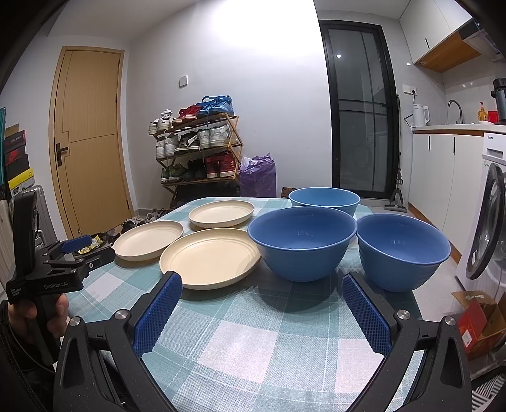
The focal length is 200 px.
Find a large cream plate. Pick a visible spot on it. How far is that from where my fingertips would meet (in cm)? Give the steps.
Where the fingertips would meet: pixel (263, 272), depth ≈ 12.9 cm
Large cream plate: pixel (222, 213), depth ≈ 59.5 cm
Forward = object depth - fingertip depth = 59.5 - 12.9 = 46.6 cm
Right of the fingertips ≈ -12.4 cm
Down from the fingertips ≈ -5.3 cm
Distance = sqrt(forward^2 + right^2 + down^2) = sqrt(46.6^2 + (-12.4)^2 + (-5.3)^2) = 48.5 cm
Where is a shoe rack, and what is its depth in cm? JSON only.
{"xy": [201, 123], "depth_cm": 118.3}
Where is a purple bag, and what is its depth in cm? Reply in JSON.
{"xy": [257, 177], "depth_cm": 113.3}
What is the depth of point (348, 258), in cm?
34.0
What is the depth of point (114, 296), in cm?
25.2
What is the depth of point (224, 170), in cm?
123.9
